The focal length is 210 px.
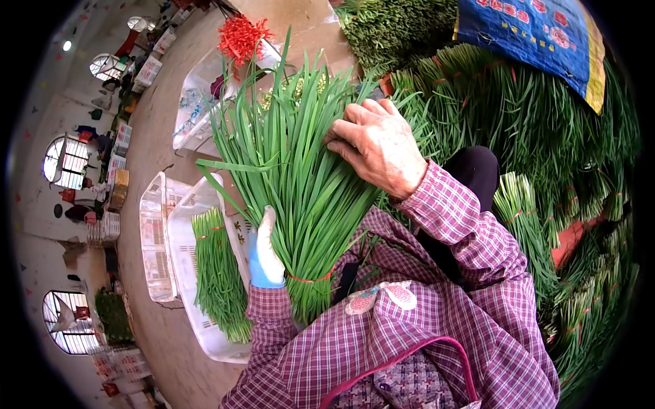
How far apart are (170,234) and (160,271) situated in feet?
1.516

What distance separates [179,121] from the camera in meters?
0.876

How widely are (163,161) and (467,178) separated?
2.201 m

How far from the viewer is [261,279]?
11.95 inches

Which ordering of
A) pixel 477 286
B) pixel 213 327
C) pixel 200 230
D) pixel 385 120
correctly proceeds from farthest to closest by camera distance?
pixel 200 230
pixel 213 327
pixel 477 286
pixel 385 120

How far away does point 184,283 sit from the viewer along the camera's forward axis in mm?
705

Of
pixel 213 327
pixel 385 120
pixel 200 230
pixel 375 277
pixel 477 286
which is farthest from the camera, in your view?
pixel 200 230

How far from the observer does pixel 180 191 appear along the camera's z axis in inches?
37.14

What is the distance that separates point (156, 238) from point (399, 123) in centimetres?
149.8

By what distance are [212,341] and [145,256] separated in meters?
0.746

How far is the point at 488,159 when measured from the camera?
31.5 cm

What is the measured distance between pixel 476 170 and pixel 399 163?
239 millimetres

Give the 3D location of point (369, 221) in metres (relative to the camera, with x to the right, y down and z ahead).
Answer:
(0.103, 0.055, 0.529)

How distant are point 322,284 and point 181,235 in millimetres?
814

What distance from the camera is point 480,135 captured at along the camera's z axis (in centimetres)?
53.0

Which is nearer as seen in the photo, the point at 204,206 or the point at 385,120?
the point at 385,120

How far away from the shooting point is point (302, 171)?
28.6 centimetres

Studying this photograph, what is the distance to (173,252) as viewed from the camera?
2.377ft

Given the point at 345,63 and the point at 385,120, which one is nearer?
the point at 385,120

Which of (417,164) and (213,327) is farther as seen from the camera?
(213,327)

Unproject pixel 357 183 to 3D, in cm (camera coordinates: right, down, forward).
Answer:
(4.0, -2.3, 29.9)

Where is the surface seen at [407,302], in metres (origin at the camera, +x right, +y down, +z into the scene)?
(0.110, 0.145, 0.255)

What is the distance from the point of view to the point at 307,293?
1.144ft
